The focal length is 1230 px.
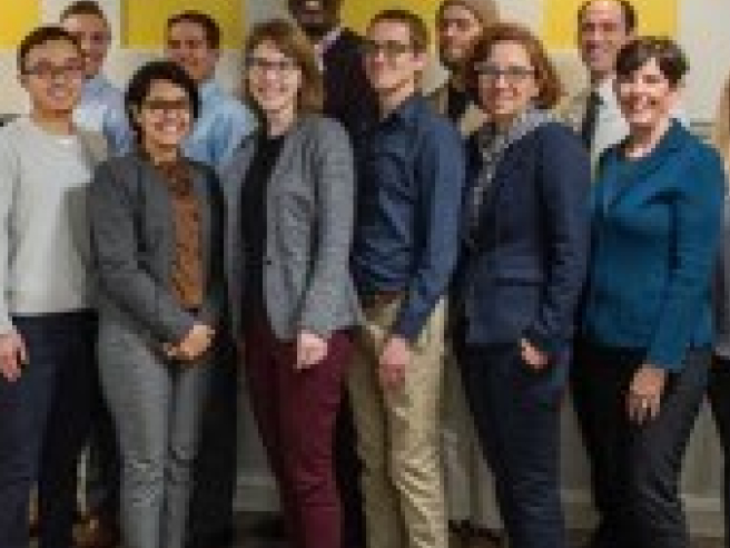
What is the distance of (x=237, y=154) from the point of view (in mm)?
3212

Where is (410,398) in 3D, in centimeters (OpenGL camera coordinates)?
(11, -32, -320)

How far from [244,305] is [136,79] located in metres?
0.66

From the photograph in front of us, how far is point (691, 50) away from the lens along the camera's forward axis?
4.42m

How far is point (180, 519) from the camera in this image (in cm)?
340

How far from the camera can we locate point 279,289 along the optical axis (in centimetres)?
307

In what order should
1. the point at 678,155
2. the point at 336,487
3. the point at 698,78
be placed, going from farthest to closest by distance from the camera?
1. the point at 698,78
2. the point at 336,487
3. the point at 678,155

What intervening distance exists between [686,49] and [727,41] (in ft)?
0.48

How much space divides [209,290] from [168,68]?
0.60m

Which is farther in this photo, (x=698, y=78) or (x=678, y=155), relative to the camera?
(x=698, y=78)

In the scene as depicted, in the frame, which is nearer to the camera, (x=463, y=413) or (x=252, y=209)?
(x=252, y=209)

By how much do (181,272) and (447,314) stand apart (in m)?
0.71

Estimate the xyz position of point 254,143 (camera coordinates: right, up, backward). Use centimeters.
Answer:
(-29, 34, -320)

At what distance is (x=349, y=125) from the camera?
3819 millimetres

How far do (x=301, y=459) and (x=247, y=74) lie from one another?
1.01 metres

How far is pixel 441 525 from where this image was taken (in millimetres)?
3327

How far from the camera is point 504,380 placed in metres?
3.08

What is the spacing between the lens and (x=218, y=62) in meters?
4.46

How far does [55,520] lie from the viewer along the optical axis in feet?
11.7

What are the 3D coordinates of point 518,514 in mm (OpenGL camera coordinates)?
(388, -611, -3186)

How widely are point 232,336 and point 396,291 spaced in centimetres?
53

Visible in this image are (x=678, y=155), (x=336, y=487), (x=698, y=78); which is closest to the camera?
(x=678, y=155)

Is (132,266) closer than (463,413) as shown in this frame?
Yes
